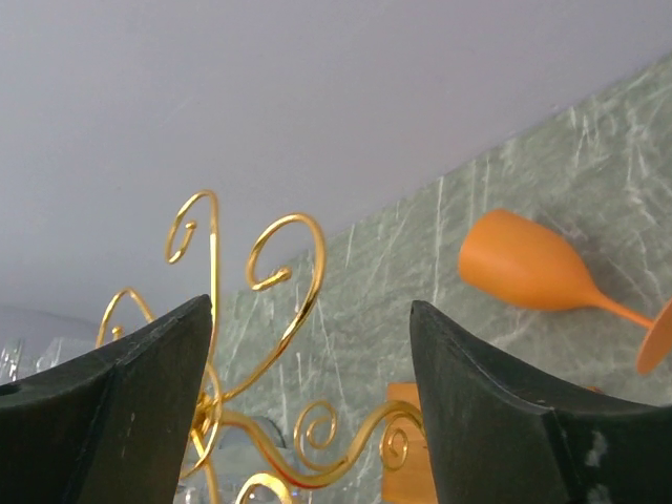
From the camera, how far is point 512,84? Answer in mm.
I'd estimate 471 millimeters.
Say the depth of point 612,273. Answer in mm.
Roughly 413 millimeters.
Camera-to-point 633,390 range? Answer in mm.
375 millimeters from the camera.
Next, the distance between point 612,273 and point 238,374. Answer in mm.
I get 557 millimeters.
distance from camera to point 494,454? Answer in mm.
Its depth is about 74 millimeters.
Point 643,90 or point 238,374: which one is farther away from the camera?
That's point 238,374.
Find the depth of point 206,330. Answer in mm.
Somewhere near 141 millimeters.
